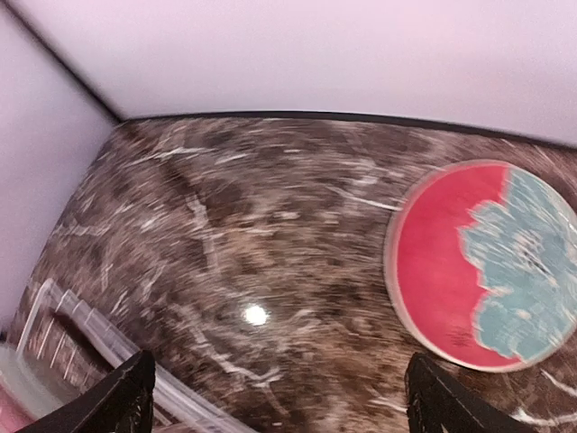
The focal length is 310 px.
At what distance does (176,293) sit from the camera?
407 mm

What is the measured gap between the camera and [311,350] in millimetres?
303

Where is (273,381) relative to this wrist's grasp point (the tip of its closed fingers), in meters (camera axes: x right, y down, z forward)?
(-0.008, 0.124, 0.207)

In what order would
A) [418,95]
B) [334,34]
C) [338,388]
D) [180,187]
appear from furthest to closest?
[180,187] > [418,95] > [334,34] > [338,388]

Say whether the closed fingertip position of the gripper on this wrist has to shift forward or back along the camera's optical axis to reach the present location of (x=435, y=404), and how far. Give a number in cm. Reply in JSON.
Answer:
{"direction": "back", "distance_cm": 2.1}

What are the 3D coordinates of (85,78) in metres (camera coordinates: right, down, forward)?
(-0.542, -0.385, 0.680)

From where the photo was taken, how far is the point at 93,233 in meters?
0.565

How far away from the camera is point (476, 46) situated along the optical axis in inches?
10.55

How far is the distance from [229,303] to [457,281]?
26.1cm

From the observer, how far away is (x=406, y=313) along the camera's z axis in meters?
0.253

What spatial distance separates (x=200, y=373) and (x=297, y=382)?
0.409 feet

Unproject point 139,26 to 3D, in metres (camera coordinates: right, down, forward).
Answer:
(-0.256, -0.345, 0.447)

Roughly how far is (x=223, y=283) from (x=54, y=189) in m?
0.648

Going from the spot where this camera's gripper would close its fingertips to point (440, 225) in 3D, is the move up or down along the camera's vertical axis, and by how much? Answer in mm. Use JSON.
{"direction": "up", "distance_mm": 44}

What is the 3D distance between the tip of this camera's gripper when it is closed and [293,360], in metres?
0.235

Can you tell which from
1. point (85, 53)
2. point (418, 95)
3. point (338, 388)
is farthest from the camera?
point (85, 53)

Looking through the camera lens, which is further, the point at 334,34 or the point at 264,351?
the point at 334,34

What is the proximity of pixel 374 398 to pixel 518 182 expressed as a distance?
0.893 ft

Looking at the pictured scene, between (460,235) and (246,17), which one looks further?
(246,17)

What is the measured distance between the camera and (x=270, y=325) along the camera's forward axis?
13.19 inches

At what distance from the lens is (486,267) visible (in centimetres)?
25.3

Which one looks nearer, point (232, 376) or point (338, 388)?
point (338, 388)

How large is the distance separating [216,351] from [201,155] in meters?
0.339

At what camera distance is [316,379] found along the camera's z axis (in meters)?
0.286

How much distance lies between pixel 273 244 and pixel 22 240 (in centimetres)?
72.1

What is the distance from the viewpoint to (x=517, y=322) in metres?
0.213

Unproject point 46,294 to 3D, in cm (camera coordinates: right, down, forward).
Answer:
(-53.0, 17.6, 54.6)
